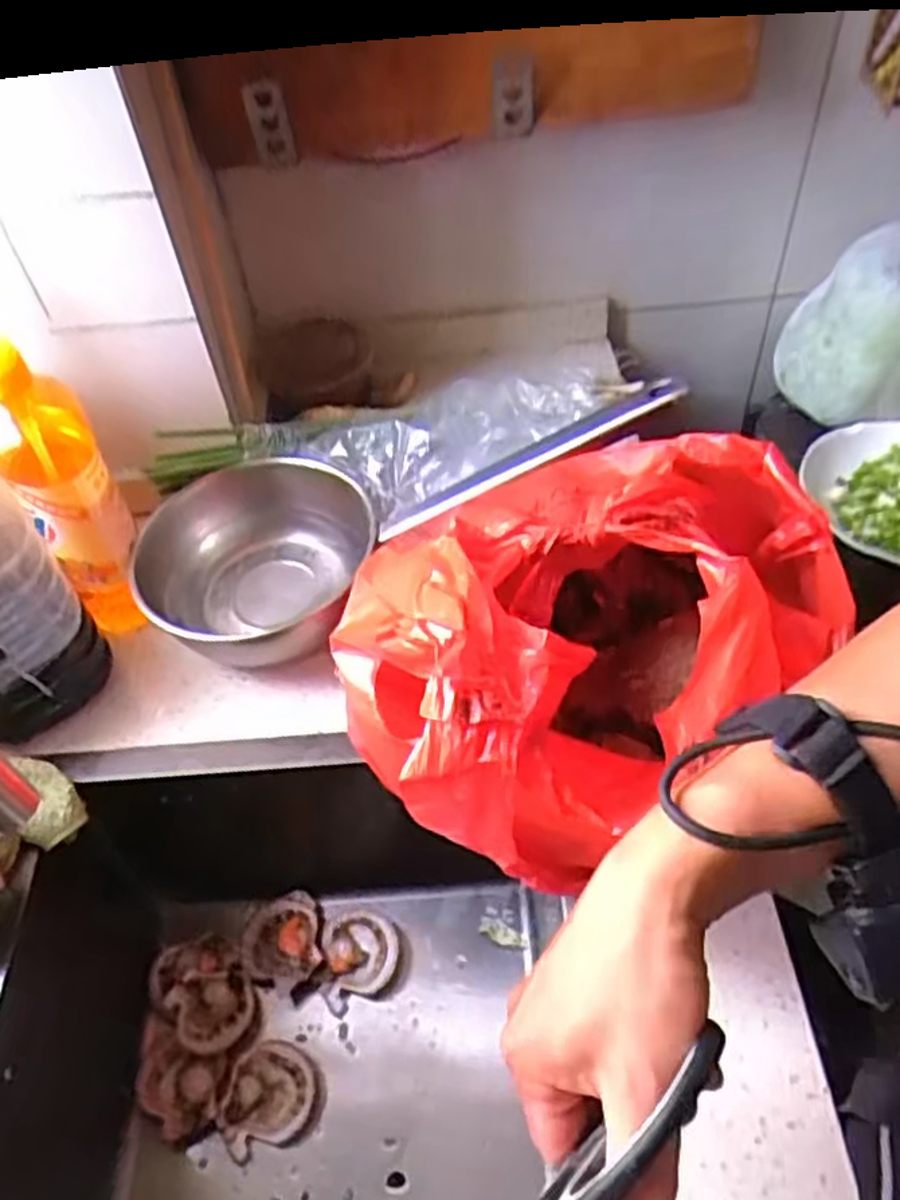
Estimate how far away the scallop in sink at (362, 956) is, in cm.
73.2
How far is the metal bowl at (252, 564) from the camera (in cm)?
67.9
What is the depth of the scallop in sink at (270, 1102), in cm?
66.5
